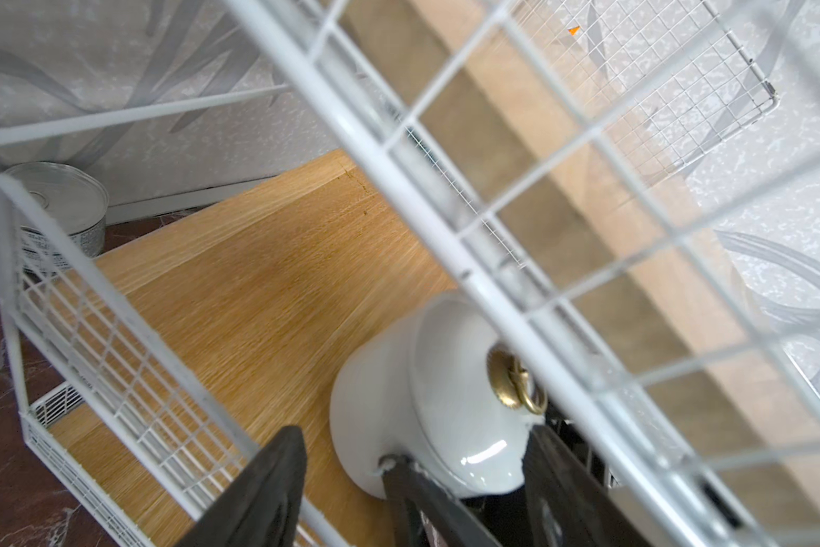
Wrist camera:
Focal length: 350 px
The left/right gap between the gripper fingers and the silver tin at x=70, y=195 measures 308 millimetres to the left.
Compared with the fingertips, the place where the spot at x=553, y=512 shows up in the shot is lower.
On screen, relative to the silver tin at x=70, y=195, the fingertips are lower.
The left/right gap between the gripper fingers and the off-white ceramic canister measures 14 millimetres to the right.
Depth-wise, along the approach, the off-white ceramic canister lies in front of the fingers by 24 millimetres.
